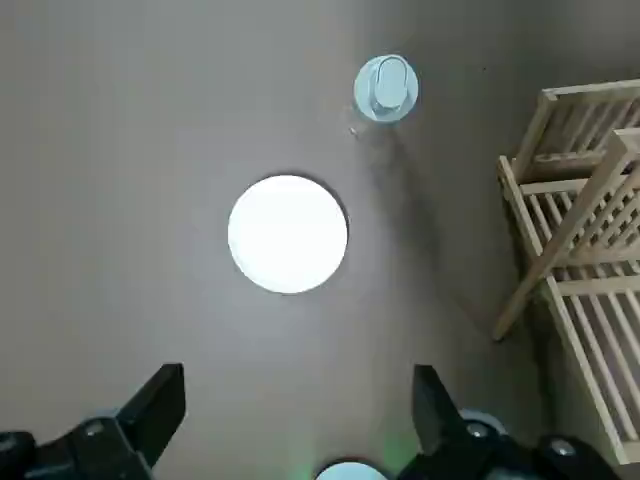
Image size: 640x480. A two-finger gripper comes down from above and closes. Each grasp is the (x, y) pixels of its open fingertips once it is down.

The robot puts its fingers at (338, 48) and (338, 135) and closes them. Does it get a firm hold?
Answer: No

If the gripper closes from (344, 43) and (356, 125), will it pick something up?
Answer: No

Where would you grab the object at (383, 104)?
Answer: [[351, 63], [416, 119]]

